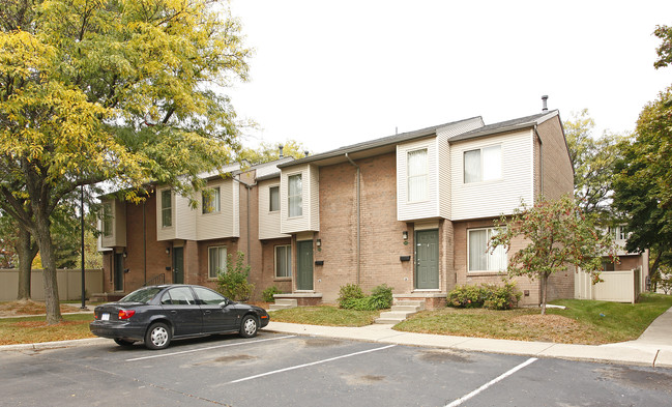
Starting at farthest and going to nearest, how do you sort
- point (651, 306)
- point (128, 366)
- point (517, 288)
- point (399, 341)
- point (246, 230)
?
point (246, 230) > point (651, 306) > point (517, 288) > point (399, 341) > point (128, 366)

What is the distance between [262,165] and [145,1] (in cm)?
1130

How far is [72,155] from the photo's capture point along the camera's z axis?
1242 cm

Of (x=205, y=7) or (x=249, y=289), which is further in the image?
(x=249, y=289)

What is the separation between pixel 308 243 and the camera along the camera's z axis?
20656 millimetres

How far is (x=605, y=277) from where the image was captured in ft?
64.8

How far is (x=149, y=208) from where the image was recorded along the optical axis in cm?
2647

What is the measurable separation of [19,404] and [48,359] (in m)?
3.96

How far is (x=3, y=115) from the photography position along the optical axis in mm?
13094

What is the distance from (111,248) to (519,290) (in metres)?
23.4

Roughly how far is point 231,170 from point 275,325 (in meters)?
11.0

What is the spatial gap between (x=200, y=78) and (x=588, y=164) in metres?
28.7

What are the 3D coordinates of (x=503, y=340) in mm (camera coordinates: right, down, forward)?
(3960, 3226, 11203)

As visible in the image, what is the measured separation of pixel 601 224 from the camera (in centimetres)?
3169

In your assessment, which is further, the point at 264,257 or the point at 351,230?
the point at 264,257

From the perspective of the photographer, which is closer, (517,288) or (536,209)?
(536,209)

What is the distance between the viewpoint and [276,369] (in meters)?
8.43

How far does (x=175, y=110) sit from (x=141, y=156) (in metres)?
3.09

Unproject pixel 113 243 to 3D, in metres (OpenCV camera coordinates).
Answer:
(-13.08, 2.37, 27.88)

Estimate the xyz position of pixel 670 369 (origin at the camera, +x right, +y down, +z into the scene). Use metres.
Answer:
(5.73, 2.84, 8.12)

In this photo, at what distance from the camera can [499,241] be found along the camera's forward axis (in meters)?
13.2

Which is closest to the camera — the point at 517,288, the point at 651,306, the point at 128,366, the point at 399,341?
the point at 128,366

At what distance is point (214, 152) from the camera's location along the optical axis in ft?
50.3
